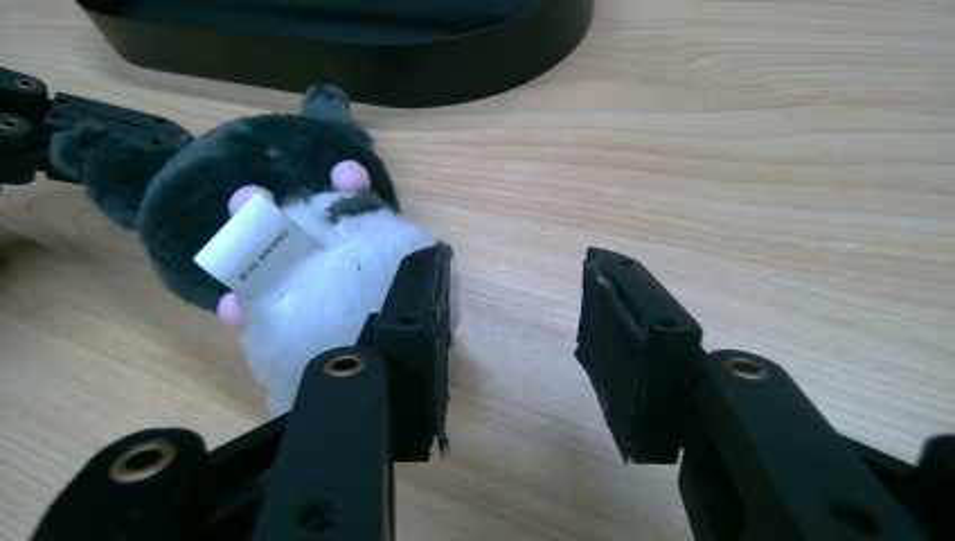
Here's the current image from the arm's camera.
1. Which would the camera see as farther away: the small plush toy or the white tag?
the small plush toy
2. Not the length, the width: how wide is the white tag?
approx. 0.7 in
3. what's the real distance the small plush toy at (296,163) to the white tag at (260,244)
approx. 1.4 in
